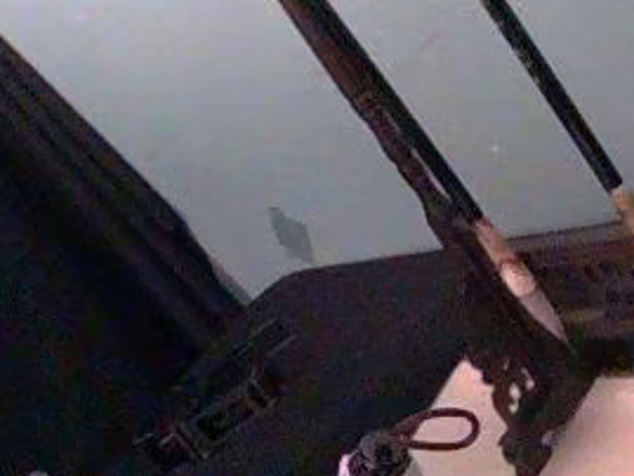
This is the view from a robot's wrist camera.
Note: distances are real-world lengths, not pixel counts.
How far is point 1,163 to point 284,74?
Around 43.1 cm.
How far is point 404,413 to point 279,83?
Around 31.5 cm.
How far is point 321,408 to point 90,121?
Around 53.0 cm.
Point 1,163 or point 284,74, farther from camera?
Point 1,163.
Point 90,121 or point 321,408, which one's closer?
Point 321,408.
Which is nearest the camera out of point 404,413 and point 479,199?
Point 404,413.
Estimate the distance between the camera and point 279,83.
Around 78.8 cm.
